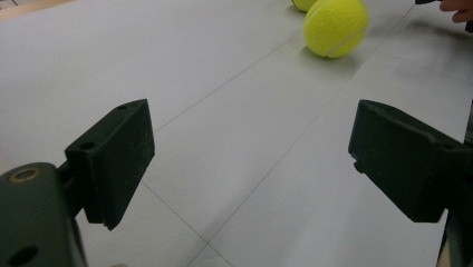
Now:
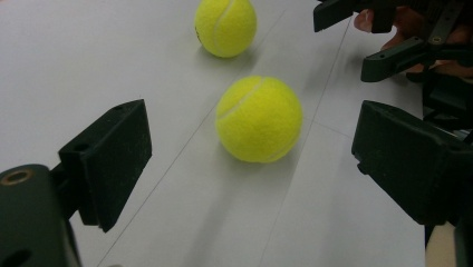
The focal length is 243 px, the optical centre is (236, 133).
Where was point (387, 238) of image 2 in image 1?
[432, 111]
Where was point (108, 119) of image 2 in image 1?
on the gripper
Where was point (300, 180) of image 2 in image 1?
[361, 75]
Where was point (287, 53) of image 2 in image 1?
hidden
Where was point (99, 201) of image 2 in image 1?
on the gripper
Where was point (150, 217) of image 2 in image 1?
[254, 72]
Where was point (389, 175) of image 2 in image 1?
on the gripper
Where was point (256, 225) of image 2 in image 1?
[326, 87]
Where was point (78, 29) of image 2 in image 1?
out of view
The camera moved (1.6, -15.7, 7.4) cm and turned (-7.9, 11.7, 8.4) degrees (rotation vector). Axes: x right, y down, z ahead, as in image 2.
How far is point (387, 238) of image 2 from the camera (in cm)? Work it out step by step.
Match in image 1: (432, 111)
Lens distortion: small
Without the rotation = (432, 111) rotated by (7.9, -11.7, -8.4) degrees = (358, 59)
Parallax in y = 59 − 238 = -179 px
Pixels from centre = 59 − 133 = -74 px
Depth = (focal length × move down − pixels from centre × move ahead) ÷ parallax = (243 × (-15.7) − (-74) × 7.4) ÷ (-179) = (-3815.1 − (-547.6)) ÷ (-179) = -3267.5 ÷ (-179) = 18.3 cm
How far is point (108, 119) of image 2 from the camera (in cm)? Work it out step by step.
Match in image 1: it moves with the camera, so can't triangulate
Estimated depth ≈ 8.1 cm
